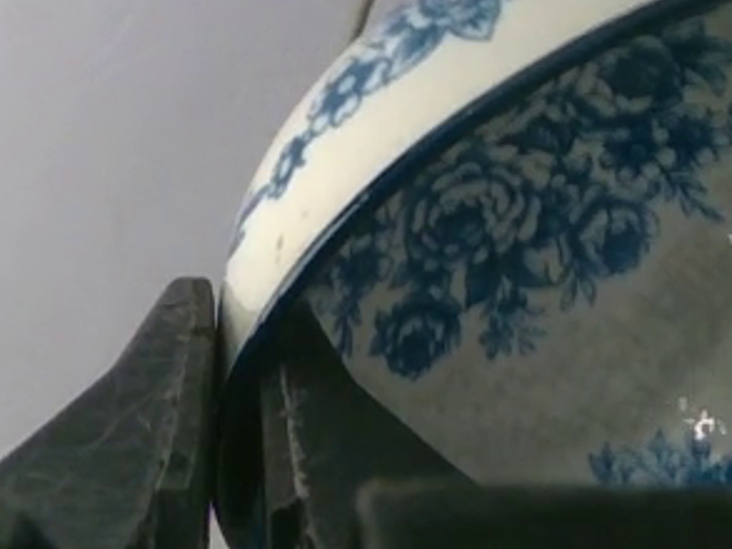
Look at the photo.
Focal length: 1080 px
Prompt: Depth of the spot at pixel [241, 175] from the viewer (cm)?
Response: 76.7

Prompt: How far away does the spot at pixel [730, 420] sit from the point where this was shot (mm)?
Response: 193

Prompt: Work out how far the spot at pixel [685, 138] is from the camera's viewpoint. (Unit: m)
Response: 0.177

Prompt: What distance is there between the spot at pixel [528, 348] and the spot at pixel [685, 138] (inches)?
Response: 1.8

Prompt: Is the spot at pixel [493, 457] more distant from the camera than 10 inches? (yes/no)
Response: no

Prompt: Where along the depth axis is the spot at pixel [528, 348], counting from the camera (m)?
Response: 0.196

